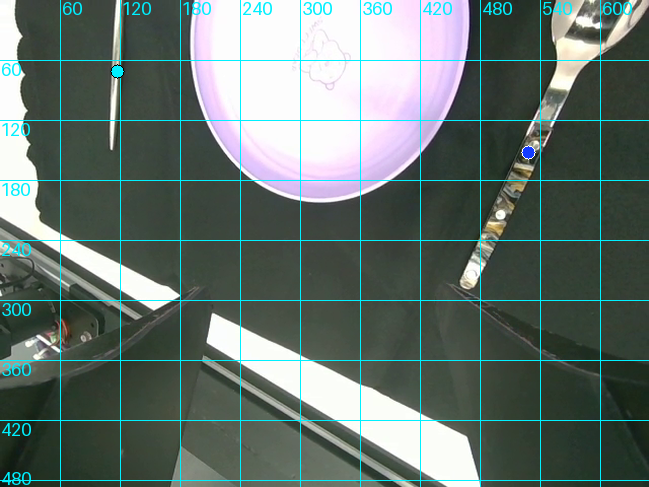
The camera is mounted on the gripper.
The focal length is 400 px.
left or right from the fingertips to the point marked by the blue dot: right
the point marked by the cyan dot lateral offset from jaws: 192 millimetres to the left
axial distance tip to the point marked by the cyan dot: 276 millimetres
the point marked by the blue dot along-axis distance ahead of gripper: 116 millimetres
